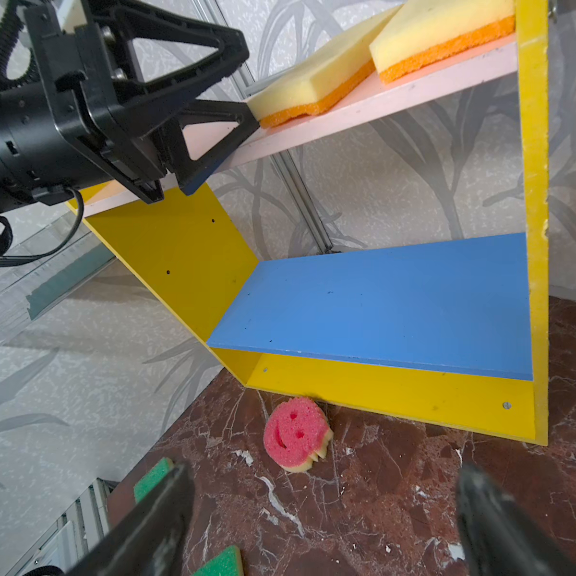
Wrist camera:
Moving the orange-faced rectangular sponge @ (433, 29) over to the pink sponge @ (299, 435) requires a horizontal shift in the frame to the left.
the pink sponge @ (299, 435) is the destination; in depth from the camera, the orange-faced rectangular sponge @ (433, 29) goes farther
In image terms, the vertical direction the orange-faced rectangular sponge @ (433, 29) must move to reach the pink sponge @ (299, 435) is down.
